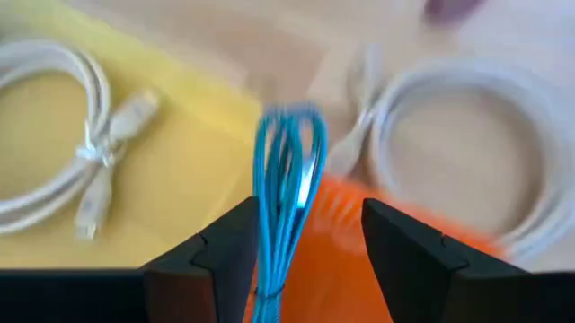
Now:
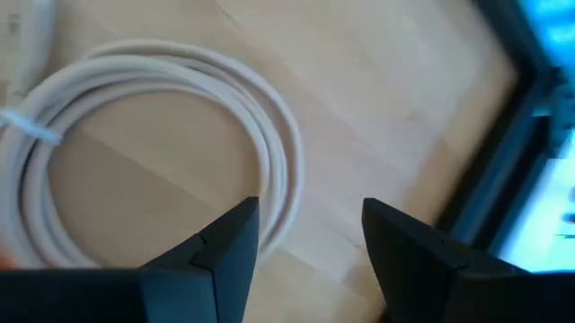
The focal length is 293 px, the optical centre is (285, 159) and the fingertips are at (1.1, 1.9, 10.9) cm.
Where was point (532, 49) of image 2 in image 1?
out of view
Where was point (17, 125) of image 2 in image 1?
[377, 120]
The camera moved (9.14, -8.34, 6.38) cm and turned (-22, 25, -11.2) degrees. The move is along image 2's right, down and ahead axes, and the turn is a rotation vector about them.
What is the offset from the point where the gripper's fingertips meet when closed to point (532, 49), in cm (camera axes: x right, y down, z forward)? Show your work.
Same point in image 1: out of view, so can't triangulate
Depth ≈ 24.8 cm
Right of the camera ≈ 21.2 cm
Down from the camera ≈ -9.4 cm
Offset = (right, down, depth) - fingertips = (21.2, -9.4, 24.8) - (1.1, 1.9, 10.9) = (20.1, -11.3, 13.9) cm
Between the fingers? no
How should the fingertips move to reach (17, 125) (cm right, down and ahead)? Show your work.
Same point in image 1: (377, 120)
Lens distortion: small
Corrected for the turn = (377, 120) rotated by (22, -25, 11.2) degrees = (267, 5)
Parallax in x = 267 - 17 = 250 px
Pixels from centre = 267 - 285 = -18 px
Depth = (focal length · move right - pixels from centre · move ahead) / parallax = (293 · 9.14 - (-18) · 6.38) / 250 = (2678.02 - (-114.84)) / 250 = 2792.86 / 250 = 11.2 cm
Right of the camera ≈ -10.4 cm
Down from the camera ≈ -1.3 cm
Offset = (right, down, depth) - fingertips = (-10.4, -1.3, 11.2) - (1.1, 1.9, 10.9) = (-11.5, -3.2, 0.3) cm
Between the fingers? no
